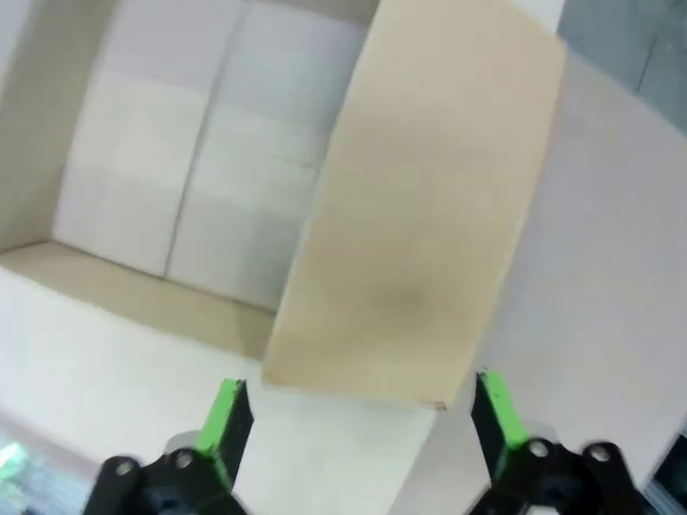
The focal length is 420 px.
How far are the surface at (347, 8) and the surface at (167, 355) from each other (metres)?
0.279 metres.
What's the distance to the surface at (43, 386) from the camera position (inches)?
9.6 inches.
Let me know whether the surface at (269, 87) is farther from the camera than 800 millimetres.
No.
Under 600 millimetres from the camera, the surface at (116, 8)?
Yes.
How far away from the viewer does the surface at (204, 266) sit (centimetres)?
33.0 centimetres.
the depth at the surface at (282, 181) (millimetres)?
321 millimetres.
